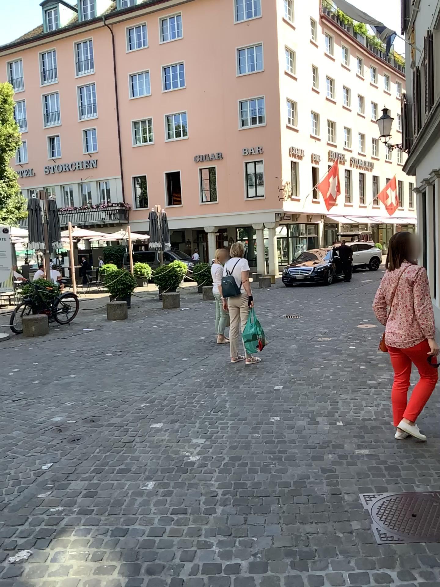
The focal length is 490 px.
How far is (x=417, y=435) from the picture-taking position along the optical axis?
3.72 m

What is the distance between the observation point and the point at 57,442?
4.16m

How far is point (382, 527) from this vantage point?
265 cm

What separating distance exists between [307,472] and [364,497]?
477 millimetres

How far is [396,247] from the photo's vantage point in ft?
11.8

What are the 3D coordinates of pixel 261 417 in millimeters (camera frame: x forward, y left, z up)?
(4496, -371, -1153)

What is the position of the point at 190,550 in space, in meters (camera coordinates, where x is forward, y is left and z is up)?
(2.58, 0.16, -1.36)

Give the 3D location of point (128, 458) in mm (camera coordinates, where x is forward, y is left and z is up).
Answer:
(3752, 710, -1279)

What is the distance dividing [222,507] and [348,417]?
178 cm

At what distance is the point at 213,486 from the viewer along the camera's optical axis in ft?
10.6

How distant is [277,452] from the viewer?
3.72 metres

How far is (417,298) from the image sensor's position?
3561mm

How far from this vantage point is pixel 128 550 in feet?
8.57

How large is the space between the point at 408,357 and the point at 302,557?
6.01 ft

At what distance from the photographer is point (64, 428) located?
4477 mm
